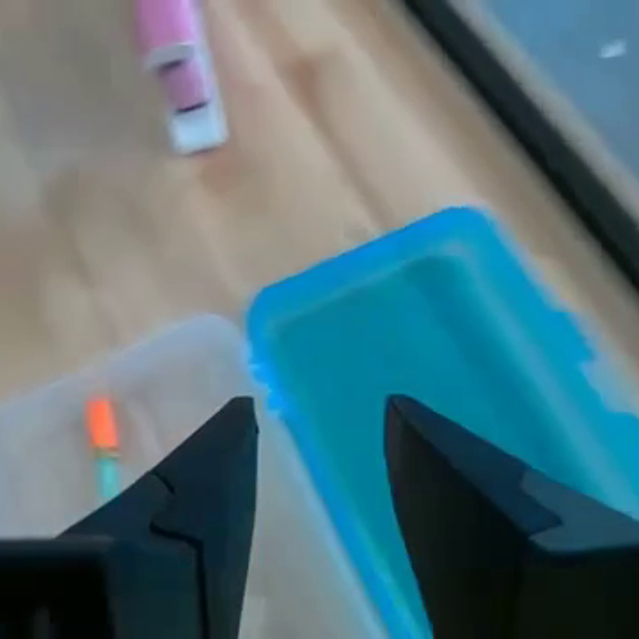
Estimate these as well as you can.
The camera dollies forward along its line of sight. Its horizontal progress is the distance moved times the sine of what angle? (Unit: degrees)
20°
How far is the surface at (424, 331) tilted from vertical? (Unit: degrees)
88°
